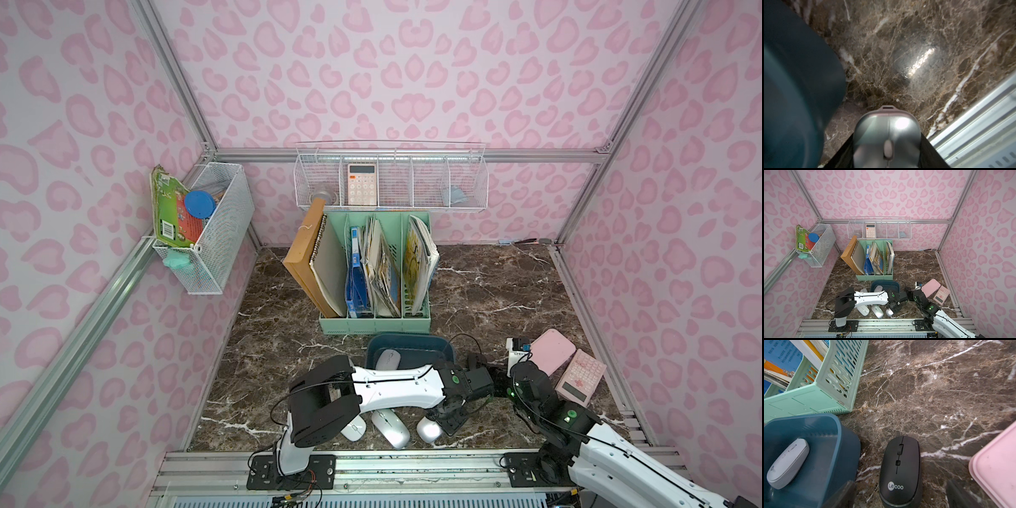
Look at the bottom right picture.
Does the dark blue-teal storage box at <838, 427> appear on the left or right relative to the tool tip?
Left, judging by the image.
Fingertips to the black mouse at <900, 475>, what's the distance?
My estimate: 4.7 cm.
The dark blue-teal storage box at <838, 427>: still ahead of the fingertips after they advance 10 cm in the direction they face? True or false?
false
wrist cam: the dark blue-teal storage box at <838, 427> above or below the jaws' center line, how far
1.3 cm up in the wrist view.
